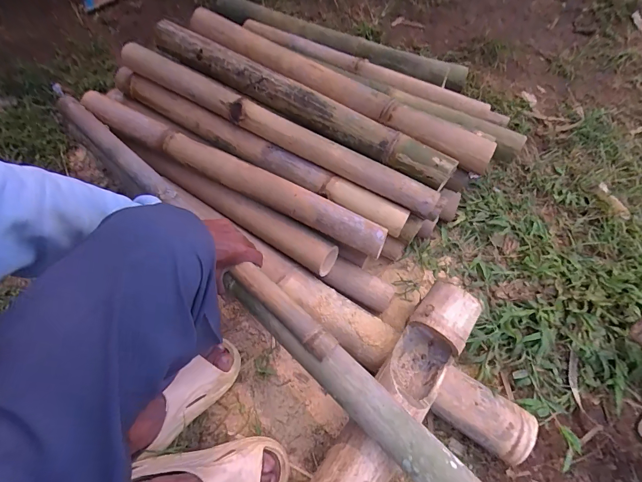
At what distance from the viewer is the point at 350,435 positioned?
50.8 centimetres

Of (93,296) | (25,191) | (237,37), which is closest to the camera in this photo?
(93,296)

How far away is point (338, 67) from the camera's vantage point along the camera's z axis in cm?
92.8

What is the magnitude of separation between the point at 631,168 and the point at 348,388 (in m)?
0.916

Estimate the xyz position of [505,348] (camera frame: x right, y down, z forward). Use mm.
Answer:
(365, 211, 691)

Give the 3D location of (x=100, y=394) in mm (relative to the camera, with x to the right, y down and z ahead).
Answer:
(-197, 137, 314)

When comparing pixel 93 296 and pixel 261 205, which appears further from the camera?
pixel 261 205

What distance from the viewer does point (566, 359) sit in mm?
693

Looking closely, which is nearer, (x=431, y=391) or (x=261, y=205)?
(x=431, y=391)

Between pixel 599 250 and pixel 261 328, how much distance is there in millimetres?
757

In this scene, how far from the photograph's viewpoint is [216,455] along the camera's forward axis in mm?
550

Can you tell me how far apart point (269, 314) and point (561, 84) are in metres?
1.063

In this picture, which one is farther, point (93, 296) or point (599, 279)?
point (599, 279)

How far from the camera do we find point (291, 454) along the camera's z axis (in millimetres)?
609

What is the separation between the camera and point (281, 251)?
2.250ft

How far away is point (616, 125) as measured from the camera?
3.059ft

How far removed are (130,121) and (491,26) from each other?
1.000m

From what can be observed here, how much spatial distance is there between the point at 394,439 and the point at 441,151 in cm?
46.1

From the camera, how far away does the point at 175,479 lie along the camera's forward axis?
49.3 cm

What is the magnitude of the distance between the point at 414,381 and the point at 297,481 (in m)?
0.259

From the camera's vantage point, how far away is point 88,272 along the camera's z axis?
309 millimetres

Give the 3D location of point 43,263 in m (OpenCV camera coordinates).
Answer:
(-0.301, 0.024, 0.380)

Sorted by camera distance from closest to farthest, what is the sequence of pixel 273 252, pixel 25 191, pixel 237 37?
pixel 25 191 < pixel 273 252 < pixel 237 37
